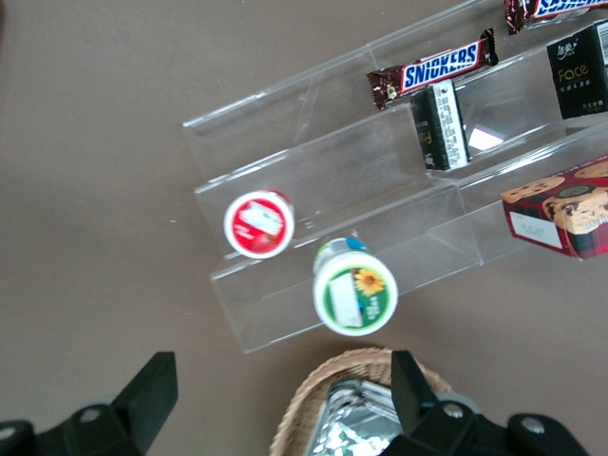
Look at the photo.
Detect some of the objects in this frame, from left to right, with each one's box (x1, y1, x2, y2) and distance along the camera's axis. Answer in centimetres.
1. clear acrylic display stand: [185, 0, 607, 352]; 45.0 cm
2. white round container: [223, 190, 294, 259]; 29.3 cm
3. wicker basket: [270, 349, 451, 456]; 45.9 cm
4. silver foil packet: [304, 379, 402, 456]; 43.0 cm
5. white round container: [314, 238, 398, 336]; 23.8 cm
6. Snickers candy bar: [367, 28, 498, 109]; 40.3 cm
7. small black box: [411, 80, 470, 170]; 30.9 cm
8. red cookie box: [502, 156, 608, 259]; 23.6 cm
9. small black box: [547, 21, 608, 119]; 31.8 cm

